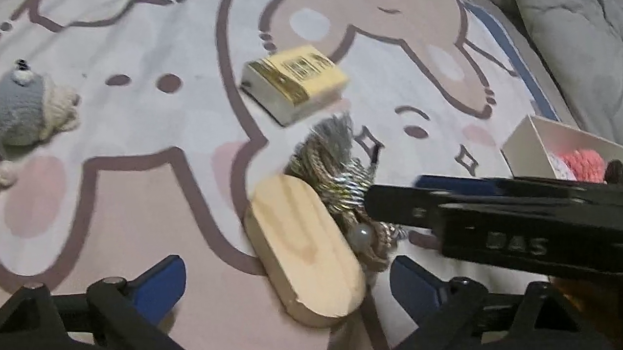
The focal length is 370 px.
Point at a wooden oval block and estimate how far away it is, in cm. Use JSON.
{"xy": [314, 272], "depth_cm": 19.1}
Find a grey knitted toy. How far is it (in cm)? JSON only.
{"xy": [26, 109], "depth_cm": 18.0}
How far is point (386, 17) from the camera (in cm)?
42.5
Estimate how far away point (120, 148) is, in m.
0.223
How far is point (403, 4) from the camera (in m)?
0.456
